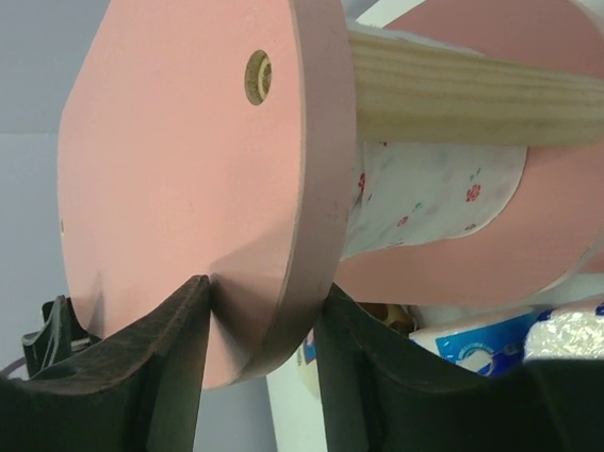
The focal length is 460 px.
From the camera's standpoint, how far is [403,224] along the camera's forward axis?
20.2cm

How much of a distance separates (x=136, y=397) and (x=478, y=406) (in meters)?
0.047

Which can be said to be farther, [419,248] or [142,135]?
[419,248]

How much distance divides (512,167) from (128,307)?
20.3 cm

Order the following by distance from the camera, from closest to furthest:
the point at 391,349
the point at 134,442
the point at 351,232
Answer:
the point at 134,442 < the point at 391,349 < the point at 351,232

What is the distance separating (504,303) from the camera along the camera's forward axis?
249 mm

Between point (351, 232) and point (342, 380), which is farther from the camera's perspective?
point (351, 232)

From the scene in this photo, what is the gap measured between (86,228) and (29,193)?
505 mm

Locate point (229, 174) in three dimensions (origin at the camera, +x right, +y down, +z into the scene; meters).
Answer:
(-0.021, -0.015, 0.131)

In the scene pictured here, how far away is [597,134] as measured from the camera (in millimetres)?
200

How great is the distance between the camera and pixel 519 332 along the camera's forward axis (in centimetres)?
38.3

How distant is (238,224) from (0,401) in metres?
0.093

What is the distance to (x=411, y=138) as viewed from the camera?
142 millimetres

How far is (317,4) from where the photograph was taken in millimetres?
105

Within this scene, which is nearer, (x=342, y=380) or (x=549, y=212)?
(x=342, y=380)

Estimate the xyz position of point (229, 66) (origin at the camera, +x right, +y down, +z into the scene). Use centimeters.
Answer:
(-2.0, -4.4, 12.7)

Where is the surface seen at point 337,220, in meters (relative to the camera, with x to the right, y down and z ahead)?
(0.008, -0.001, 0.111)

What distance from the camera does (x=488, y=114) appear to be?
5.93 inches

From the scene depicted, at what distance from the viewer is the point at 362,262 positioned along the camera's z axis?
0.331m

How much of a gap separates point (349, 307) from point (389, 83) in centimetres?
5.9

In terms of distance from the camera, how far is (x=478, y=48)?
0.779ft

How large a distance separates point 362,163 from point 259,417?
32.05 inches

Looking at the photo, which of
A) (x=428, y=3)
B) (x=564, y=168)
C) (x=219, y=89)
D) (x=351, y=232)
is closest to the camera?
(x=219, y=89)
